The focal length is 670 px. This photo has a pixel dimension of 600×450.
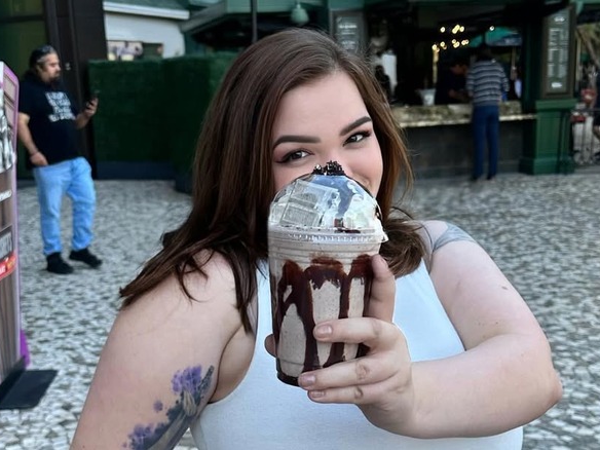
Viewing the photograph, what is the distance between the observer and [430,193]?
28.6 ft

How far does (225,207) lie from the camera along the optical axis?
112 centimetres

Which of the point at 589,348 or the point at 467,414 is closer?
the point at 467,414

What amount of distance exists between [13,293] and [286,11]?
7.32 metres

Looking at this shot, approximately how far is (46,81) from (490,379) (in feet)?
17.0

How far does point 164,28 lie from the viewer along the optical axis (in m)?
15.2

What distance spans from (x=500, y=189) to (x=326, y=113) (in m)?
8.23

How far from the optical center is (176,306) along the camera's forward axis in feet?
3.16

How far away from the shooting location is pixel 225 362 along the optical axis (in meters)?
1.00

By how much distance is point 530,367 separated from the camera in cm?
105

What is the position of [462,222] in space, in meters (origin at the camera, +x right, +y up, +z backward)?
(1.67, 0.03, -6.83)

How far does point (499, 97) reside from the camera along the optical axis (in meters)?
9.27

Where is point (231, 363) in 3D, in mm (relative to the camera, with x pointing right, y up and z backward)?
(-102, -207, -1009)

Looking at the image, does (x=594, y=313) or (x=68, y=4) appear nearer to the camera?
(x=594, y=313)

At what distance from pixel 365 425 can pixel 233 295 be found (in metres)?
0.29

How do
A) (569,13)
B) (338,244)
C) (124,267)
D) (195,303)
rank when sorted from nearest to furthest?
(338,244) < (195,303) < (124,267) < (569,13)

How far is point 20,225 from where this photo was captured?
25.2 feet

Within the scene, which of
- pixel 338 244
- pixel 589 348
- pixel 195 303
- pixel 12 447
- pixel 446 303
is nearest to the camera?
pixel 338 244

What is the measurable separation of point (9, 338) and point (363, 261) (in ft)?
9.80

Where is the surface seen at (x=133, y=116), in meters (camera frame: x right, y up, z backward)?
(-2.65, 1.73, -10.78)

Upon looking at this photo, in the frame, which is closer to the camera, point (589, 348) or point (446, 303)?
point (446, 303)

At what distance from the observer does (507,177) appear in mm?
9906

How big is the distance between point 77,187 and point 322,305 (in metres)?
5.17
